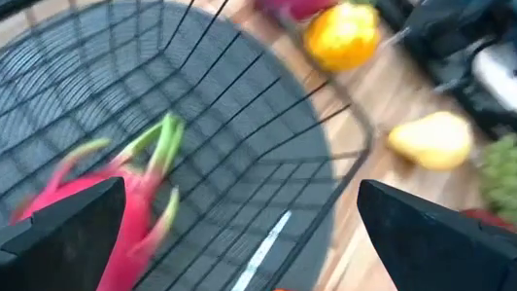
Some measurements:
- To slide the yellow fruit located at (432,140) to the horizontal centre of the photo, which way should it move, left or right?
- left
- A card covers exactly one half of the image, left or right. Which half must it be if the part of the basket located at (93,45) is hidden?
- left
